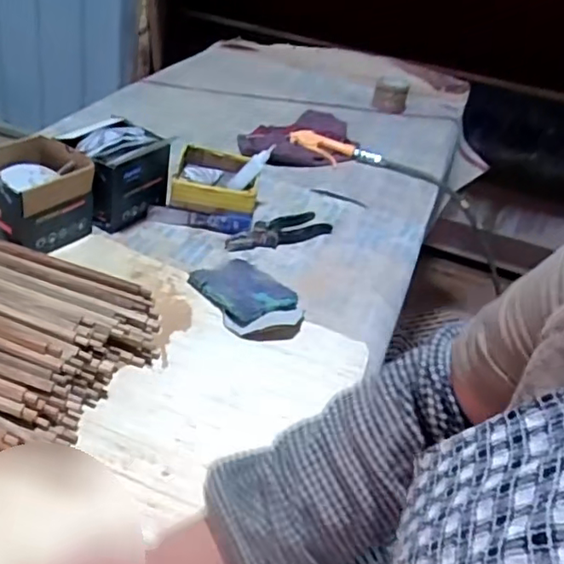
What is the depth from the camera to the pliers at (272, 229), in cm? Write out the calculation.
Edge pixels: (224, 245), (332, 225)
True size across the view ≈ 17.5 cm
Size in pixels = sqrt((332 - 224)^2 + (245 - 225)^2) = 110 px
Focal length ≈ 600 px
Distance = focal length * true size / size in pixels = 600 * 17.5 / 110 = 95.5 cm
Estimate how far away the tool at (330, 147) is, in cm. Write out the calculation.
Edge pixels: (289, 133), (379, 163)
True size across the view ≈ 19.4 cm
Size in pixels = sqrt((379 - 289)^2 + (163 - 133)^2) = 95 px
Distance = focal length * true size / size in pixels = 600 * 19.4 / 95 = 122.5 cm
